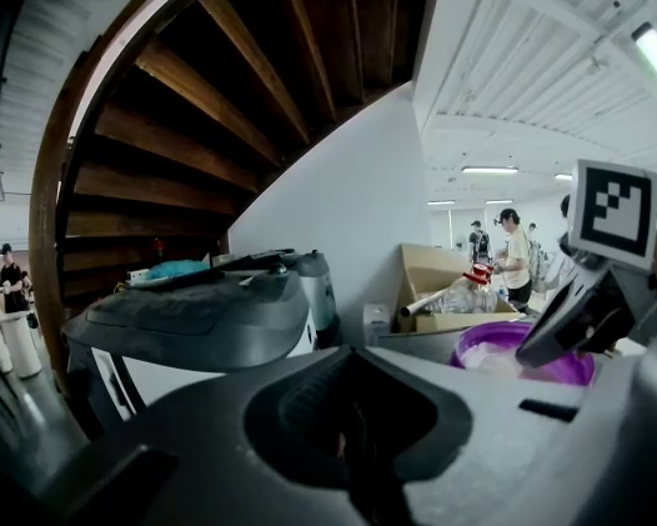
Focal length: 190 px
What's the range from the camera to the surface at column 279, row 200 (cm)? A rough figure will do. Say it as you would aloud. Answer: one hundred forty-five centimetres
Along the viewing direction, how far away is the surface at column 387, row 138 (cm)? A rough figure will do. Say it as you would aloud. Answer: one hundred twenty-six centimetres
Find the distance between the surface at column 431, row 324 and the camera. Use cm. A rough figure will do. Say it as you would aloud. Answer: sixty-five centimetres
